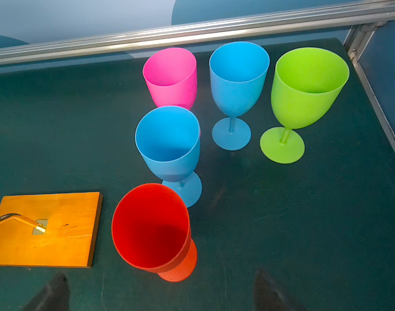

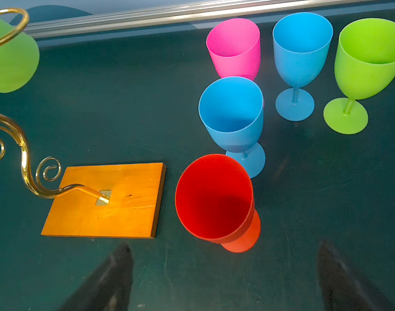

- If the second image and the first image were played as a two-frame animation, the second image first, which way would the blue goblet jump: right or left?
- left
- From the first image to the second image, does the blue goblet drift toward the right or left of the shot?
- right
